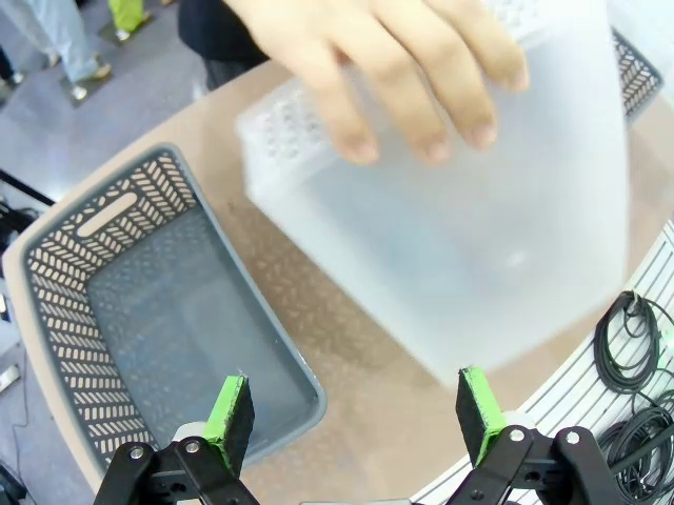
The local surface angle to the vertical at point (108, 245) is 4°.
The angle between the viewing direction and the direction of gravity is 17°.
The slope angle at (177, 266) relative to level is 2°.
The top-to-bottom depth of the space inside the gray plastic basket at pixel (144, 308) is 12.0 cm.
